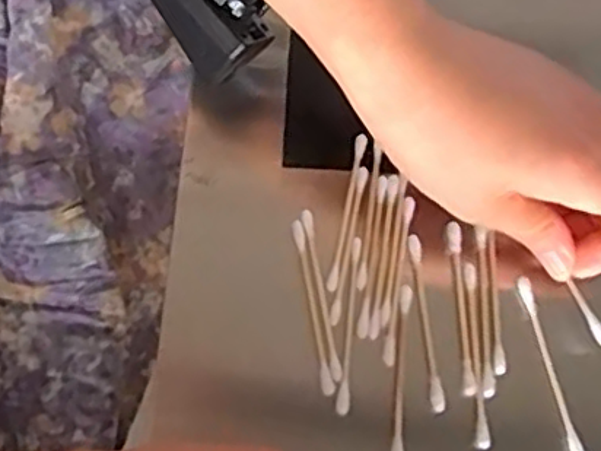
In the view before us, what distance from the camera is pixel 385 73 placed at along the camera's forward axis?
0.291 m

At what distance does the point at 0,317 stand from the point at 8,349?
0.017 metres

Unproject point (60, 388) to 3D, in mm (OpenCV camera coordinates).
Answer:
(-119, 80, 407)

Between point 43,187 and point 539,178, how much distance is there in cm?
22.4

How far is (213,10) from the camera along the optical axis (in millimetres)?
321

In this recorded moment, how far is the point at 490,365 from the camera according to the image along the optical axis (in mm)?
345

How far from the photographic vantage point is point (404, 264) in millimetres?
355

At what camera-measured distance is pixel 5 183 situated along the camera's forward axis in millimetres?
380

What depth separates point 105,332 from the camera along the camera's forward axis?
42.0cm

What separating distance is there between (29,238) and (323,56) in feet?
0.592

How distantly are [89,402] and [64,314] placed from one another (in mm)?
44

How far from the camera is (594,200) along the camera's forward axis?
0.302 metres

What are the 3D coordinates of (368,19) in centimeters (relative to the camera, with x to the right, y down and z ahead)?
(2.3, -7.3, 28.5)

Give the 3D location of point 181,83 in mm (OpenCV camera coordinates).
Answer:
(-67, -79, 444)

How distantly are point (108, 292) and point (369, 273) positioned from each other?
0.147 metres

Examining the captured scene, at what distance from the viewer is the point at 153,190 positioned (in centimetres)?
45.9

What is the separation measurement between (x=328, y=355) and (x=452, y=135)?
105mm

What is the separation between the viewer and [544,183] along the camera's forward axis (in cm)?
29.9
